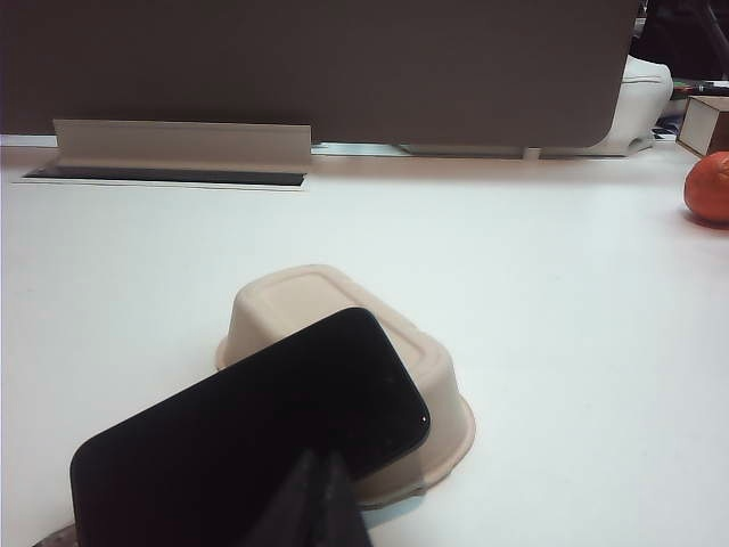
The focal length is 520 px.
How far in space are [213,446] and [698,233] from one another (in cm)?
53.8

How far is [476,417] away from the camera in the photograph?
319 millimetres

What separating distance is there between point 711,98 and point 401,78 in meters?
0.49

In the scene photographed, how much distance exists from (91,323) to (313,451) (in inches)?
10.17

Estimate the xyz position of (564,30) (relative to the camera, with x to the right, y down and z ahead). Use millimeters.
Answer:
(248, -310, 668)

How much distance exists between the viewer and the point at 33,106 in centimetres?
75.9

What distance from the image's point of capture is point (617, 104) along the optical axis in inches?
29.61

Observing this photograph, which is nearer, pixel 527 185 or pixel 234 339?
pixel 234 339

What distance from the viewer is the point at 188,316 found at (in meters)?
0.41

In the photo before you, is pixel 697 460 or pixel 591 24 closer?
pixel 697 460

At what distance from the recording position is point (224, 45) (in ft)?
2.29

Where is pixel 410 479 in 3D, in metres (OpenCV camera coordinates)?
(0.021, 0.108, 0.271)

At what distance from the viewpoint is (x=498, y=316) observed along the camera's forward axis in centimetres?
41.6

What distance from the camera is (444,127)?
2.446 feet

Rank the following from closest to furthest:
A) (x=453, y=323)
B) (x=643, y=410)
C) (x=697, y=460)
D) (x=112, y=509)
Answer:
(x=112, y=509)
(x=697, y=460)
(x=643, y=410)
(x=453, y=323)

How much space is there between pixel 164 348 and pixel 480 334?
0.766ft

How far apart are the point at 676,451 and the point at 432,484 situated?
0.473 ft

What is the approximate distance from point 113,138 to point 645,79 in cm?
77.1

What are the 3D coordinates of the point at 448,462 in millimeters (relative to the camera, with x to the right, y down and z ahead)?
(43, 105, 286)

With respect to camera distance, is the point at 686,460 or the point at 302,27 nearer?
the point at 686,460

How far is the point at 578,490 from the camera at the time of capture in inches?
10.83

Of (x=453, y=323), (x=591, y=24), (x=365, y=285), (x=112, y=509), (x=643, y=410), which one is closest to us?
(x=112, y=509)

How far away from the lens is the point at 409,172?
722 millimetres
